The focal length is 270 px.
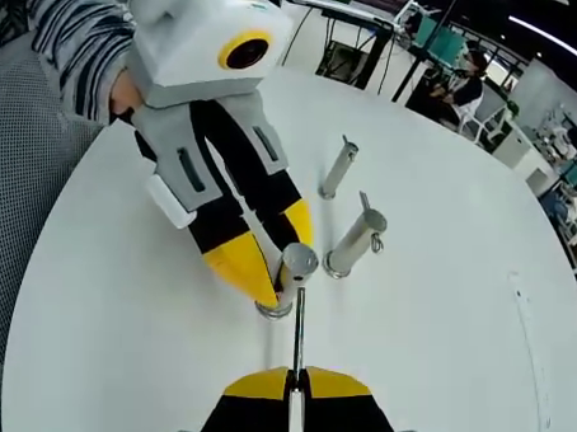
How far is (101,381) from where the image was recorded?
112 millimetres

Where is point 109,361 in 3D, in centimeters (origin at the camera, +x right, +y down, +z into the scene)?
(-11.3, 8.8, 12.3)

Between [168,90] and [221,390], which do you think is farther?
[221,390]

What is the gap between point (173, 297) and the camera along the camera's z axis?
0.540 feet

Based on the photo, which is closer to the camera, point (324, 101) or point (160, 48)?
point (160, 48)

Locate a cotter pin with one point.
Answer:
(298, 327)

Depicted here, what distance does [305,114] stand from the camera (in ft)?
1.248

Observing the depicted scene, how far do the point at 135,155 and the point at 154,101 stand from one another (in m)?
0.152

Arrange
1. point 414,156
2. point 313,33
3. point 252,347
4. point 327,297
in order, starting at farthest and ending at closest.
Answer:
point 313,33 → point 414,156 → point 327,297 → point 252,347

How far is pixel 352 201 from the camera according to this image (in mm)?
281

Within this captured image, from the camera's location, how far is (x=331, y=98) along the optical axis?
45.5cm

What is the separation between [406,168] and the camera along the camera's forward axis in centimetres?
37.2

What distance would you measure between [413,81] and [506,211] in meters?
1.737

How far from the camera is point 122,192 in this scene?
20.7 centimetres

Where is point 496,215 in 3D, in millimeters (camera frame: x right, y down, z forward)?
(401, -16, 408)

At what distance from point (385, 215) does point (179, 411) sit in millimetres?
265

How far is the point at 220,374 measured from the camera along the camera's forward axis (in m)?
0.142

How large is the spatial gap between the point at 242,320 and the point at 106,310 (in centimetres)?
9.6
